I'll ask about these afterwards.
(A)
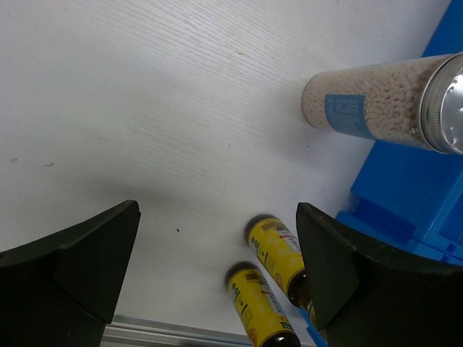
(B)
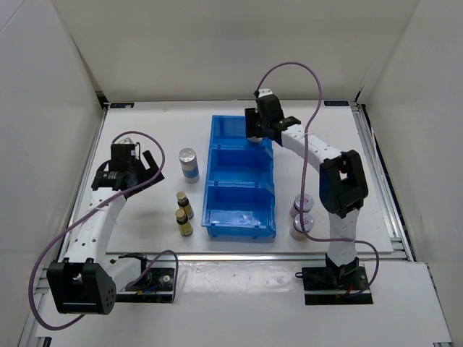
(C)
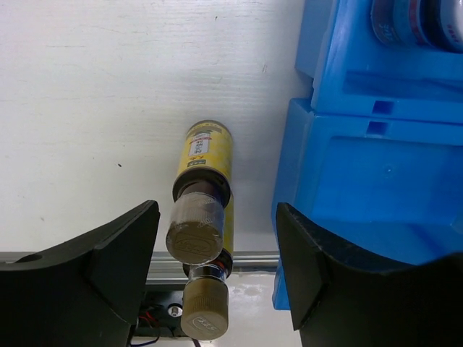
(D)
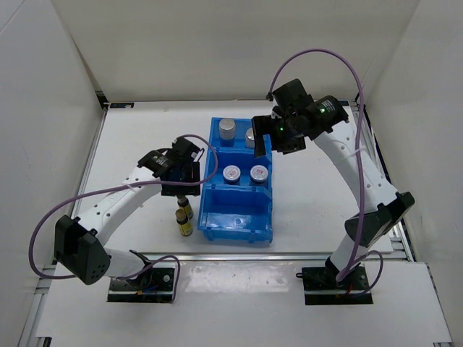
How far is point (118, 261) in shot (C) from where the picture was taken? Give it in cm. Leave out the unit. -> 9.7
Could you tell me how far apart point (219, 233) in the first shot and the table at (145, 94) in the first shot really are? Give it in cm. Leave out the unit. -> 15.7
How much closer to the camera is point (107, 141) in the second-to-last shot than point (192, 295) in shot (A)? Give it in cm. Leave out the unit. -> 4.4
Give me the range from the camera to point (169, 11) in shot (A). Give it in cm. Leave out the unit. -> 23.8
